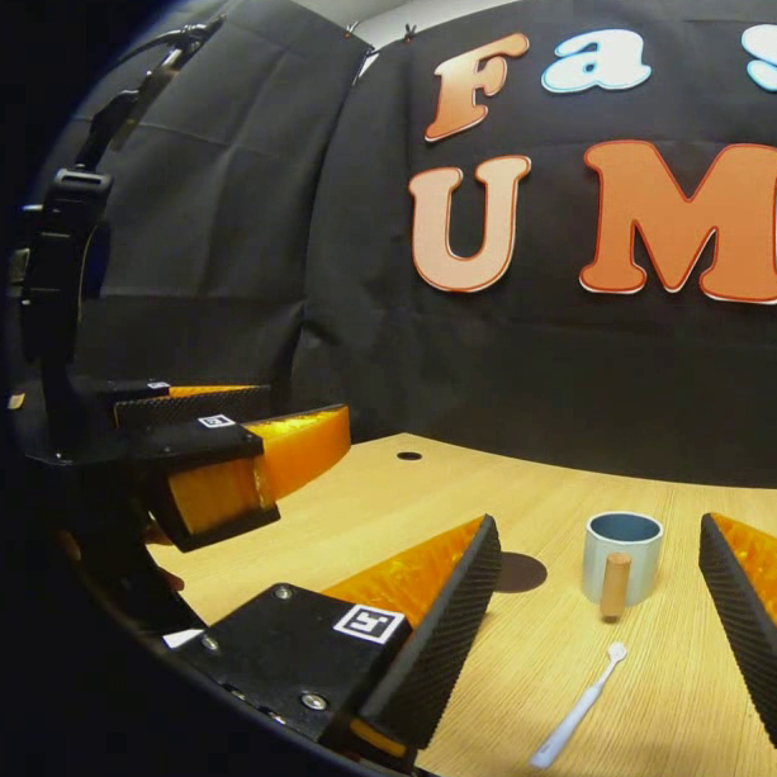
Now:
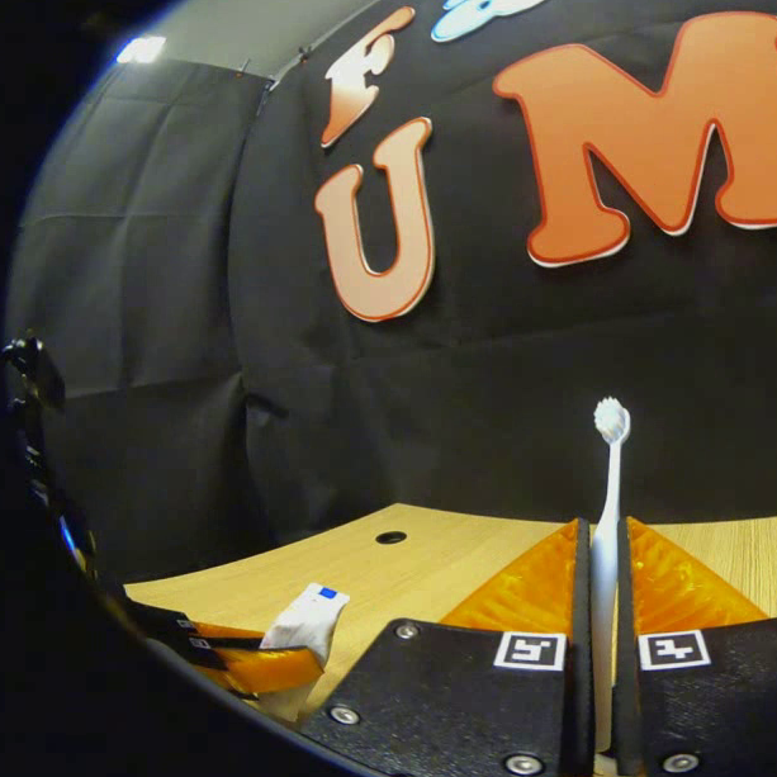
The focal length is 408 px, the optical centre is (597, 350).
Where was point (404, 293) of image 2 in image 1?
[478, 278]
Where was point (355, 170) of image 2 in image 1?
[455, 173]
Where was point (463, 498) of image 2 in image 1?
[468, 433]
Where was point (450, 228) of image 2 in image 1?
[526, 243]
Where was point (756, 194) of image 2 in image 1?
[724, 279]
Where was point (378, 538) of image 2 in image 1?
[398, 455]
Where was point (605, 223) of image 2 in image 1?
[631, 274]
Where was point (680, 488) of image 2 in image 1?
[629, 446]
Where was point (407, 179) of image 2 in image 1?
[503, 199]
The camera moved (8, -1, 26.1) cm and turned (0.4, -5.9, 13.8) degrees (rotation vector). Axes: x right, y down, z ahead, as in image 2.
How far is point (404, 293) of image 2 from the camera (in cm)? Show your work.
Same point in image 1: (478, 278)
Lens distortion: too large to triangulate
Estimated depth: about 51.6 cm
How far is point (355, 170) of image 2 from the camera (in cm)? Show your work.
Same point in image 1: (455, 173)
Lens distortion: too large to triangulate
Estimated depth: about 50.2 cm
